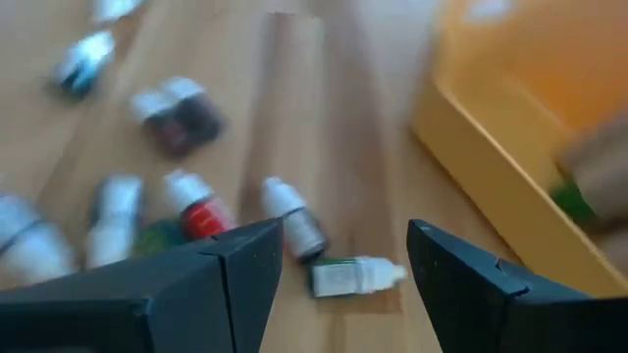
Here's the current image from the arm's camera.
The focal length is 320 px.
Query: how wide would u say the white cap located at (282, 200) is
Result: About 19 millimetres.
